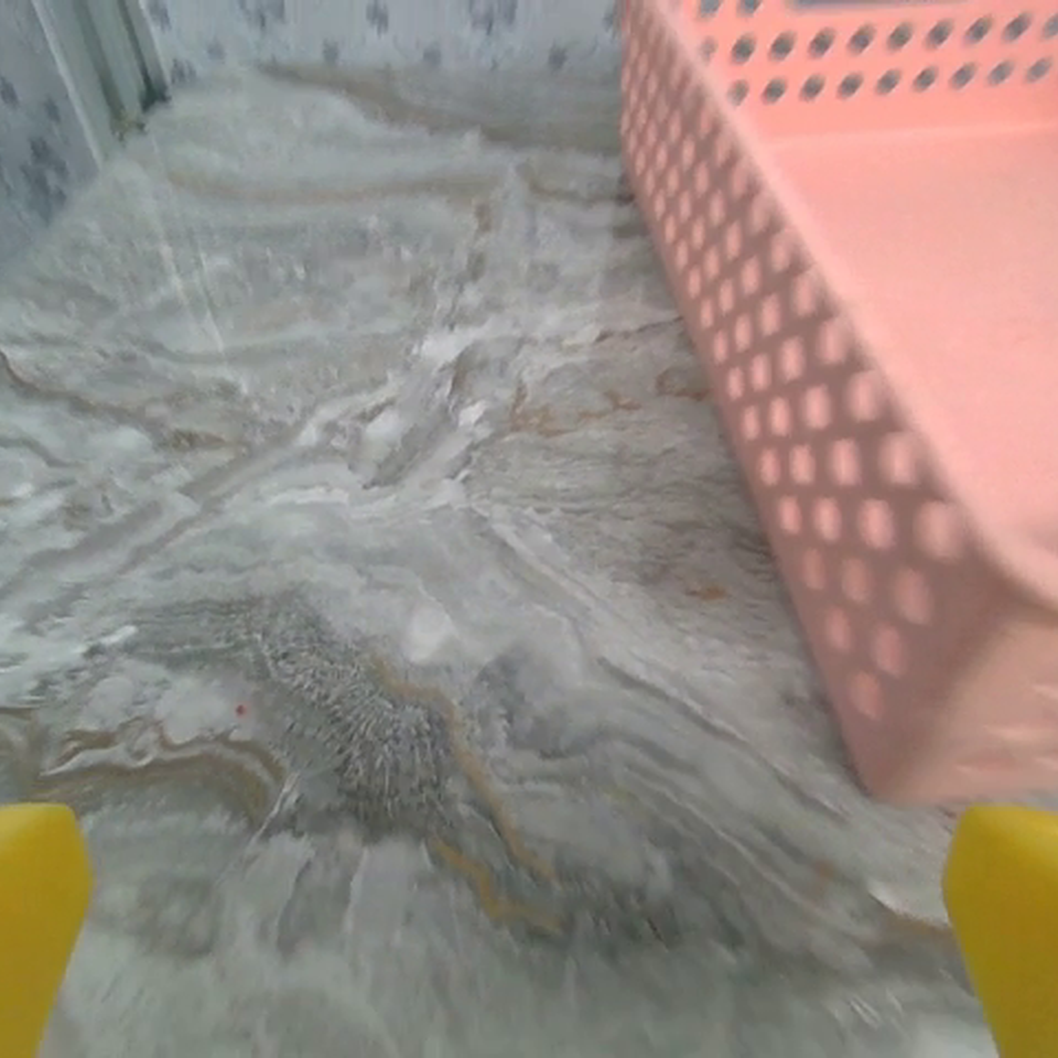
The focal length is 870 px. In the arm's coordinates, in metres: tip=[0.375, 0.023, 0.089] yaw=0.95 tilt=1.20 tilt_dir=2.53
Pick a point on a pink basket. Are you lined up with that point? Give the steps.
Pink basket: at (918, 210)
Spot straight below the gripper: (524, 1028)
Offset right in the picture ~ 0.142 m
Offset up in the picture ~ 0.252 m
Picture right, in the arm's axes = (cos(yaw), sin(yaw)) = (cos(0.95), sin(0.95)) = (0.582, 0.813)
Picture up, in the arm's axes = (-sin(yaw), cos(yaw)) = (-0.813, 0.582)
Move = offset right * picture right + offset up * picture up = 0.142 * (0.582, 0.813) + 0.252 * (-0.813, 0.582) = (-0.122, 0.262) m
New position = tip + move = (0.375, 0.023) + (-0.122, 0.262) = (0.253, 0.285) m
Length of the move = sqrt((-0.122)**2 + 0.262**2) = 0.289 m
Lined up (within 0.02 m)? 0.289 >= 0.02, so no
